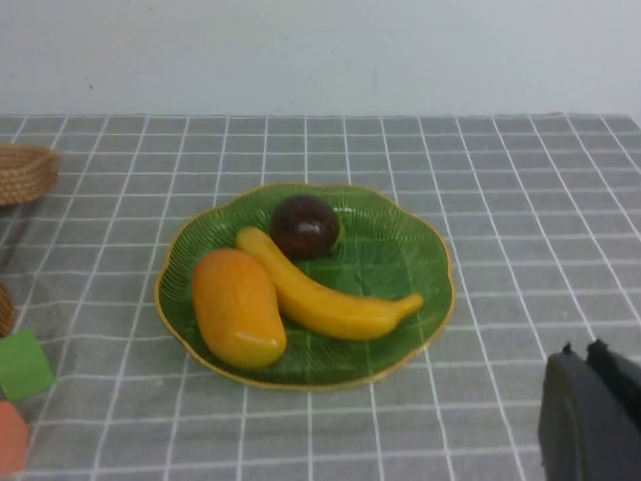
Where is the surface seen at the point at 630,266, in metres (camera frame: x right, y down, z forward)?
(0.279, 0.024, 0.537)

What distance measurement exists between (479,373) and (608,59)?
0.464m

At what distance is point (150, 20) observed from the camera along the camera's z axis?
696 mm

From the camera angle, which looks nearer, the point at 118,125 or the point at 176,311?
the point at 176,311

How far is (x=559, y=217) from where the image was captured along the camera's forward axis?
1.937ft

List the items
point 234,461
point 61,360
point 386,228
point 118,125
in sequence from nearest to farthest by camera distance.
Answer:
1. point 234,461
2. point 61,360
3. point 386,228
4. point 118,125

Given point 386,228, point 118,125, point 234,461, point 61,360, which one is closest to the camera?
point 234,461

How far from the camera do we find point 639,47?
0.703m

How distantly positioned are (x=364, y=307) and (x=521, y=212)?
0.757 ft

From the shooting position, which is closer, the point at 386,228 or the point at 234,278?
the point at 234,278

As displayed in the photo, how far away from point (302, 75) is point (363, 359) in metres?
0.405

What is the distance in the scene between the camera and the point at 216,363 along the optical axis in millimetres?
436

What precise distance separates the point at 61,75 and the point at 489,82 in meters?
0.512

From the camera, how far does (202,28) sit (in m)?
0.701

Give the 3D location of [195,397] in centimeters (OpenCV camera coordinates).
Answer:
(-9.2, 11.6, 45.1)

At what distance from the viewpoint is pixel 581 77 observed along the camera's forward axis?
2.387 ft

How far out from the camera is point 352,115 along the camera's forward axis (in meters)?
0.756

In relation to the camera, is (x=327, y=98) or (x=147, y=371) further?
(x=327, y=98)

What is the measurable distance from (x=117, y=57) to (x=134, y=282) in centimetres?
31.7

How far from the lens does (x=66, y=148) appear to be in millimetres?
709

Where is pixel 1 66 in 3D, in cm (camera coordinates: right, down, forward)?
(-37.3, -20.3, 73.2)

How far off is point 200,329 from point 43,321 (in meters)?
0.148

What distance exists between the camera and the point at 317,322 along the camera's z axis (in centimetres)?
46.6
